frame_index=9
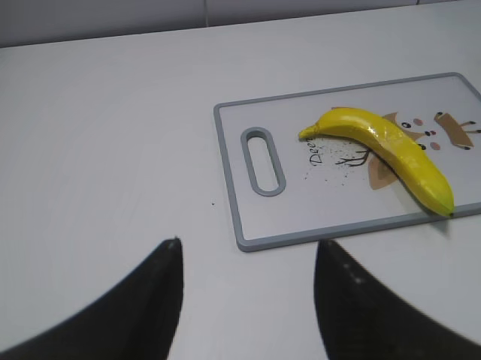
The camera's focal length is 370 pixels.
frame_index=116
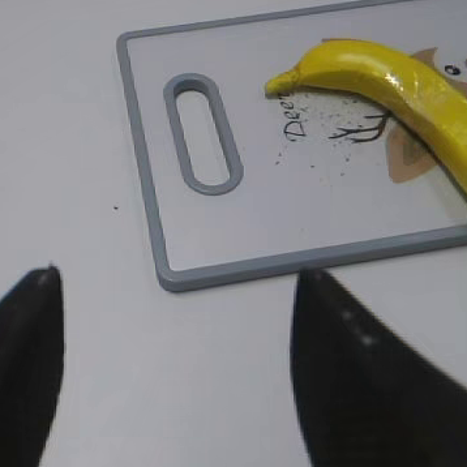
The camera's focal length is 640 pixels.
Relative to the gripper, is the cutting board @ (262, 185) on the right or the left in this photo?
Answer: right
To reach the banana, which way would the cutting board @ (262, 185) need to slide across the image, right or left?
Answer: right
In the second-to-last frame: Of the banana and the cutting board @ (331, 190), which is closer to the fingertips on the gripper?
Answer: cutting board
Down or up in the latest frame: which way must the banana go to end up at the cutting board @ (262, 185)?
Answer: down
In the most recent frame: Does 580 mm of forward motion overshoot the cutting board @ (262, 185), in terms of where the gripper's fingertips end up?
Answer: Yep.
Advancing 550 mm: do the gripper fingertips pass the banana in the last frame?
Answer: Yep.
